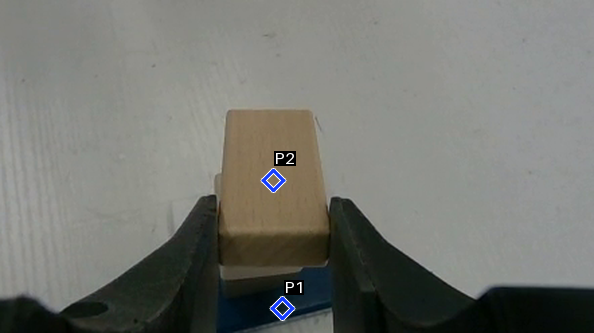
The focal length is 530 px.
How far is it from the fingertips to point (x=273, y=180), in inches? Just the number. 0.2
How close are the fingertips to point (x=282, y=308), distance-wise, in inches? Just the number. 3.3
